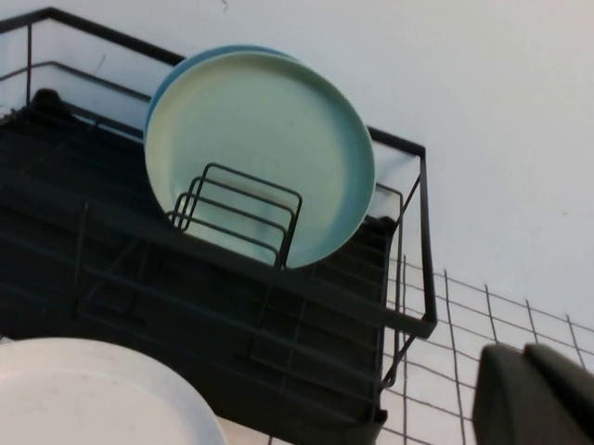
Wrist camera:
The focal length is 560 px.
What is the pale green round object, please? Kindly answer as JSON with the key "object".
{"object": "plate"}
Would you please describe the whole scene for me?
A black dish rack holds a pale green plate standing upright, with a blue edge showing behind it. A white rounded object, which looks like a plate, is partly in view at the lower left. The rack is on a white surface with dark grid lines, and a blurry dark shape is at the lower right edge.
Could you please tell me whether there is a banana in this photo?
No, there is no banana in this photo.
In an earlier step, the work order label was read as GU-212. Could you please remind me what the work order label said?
The work order label said GU-212.
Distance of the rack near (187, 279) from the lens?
47.7 cm.
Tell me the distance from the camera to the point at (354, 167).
46.6 cm.
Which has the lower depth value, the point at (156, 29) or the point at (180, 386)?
The point at (180, 386).
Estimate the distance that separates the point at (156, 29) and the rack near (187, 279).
25.1 cm.
